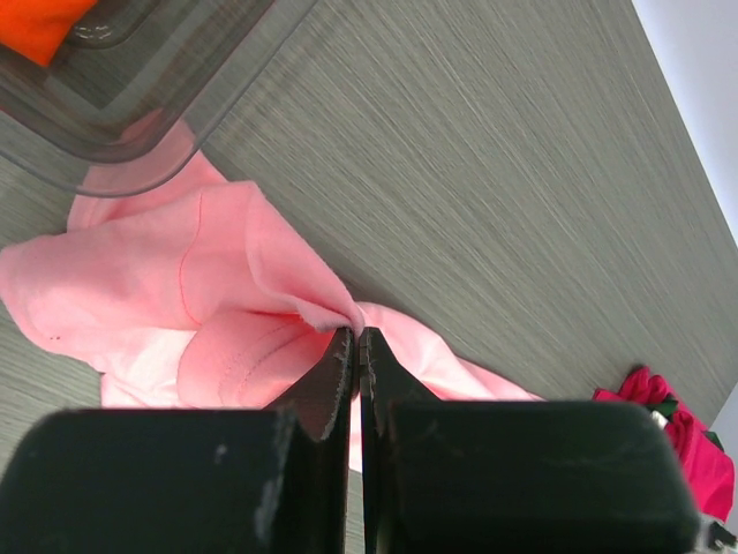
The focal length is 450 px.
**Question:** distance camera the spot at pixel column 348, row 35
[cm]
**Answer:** 31.7

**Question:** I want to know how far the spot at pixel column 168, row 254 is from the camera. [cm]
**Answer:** 23.5

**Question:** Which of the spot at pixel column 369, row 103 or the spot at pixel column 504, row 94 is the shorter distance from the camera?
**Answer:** spot at pixel column 369, row 103

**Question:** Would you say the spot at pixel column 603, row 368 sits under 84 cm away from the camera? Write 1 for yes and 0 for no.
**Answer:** 1

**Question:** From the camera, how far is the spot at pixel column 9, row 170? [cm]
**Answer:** 24.6

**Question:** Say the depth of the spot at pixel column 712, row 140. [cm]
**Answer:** 53.4

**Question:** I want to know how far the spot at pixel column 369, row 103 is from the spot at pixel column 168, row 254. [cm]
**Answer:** 18.7

